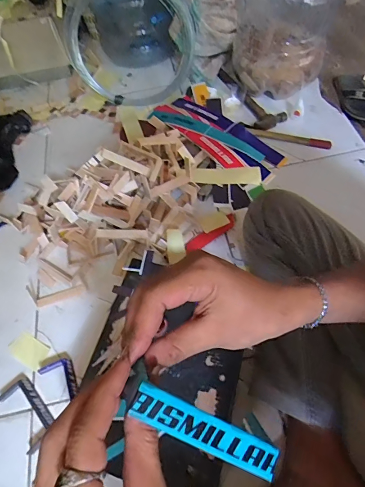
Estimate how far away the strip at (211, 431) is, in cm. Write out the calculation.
Endpoints: (134, 397), (275, 468)
True span ≈ 9.6 cm
Apparent span = √((275 - 134)² + (468 - 397)²) = 158 px
Focal length ≈ 350 px
Distance from the camera = focal length · true span / apparent span = 350 · 9.6 / 158 = 21.3 cm
